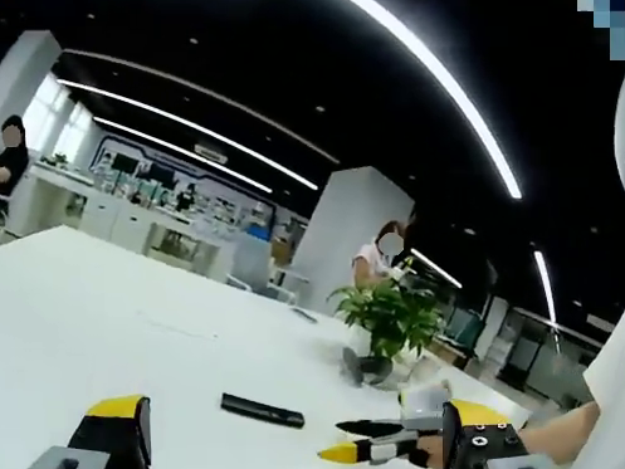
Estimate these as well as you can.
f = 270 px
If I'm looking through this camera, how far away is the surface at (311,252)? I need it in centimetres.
268.6 centimetres

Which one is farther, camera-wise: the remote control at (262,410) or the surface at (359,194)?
The surface at (359,194)

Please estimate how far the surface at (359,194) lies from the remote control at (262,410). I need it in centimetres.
225.2 centimetres

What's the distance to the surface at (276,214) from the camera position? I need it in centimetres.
381.0 centimetres

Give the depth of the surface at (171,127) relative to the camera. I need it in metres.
3.106 metres

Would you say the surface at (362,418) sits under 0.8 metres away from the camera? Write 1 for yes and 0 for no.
1

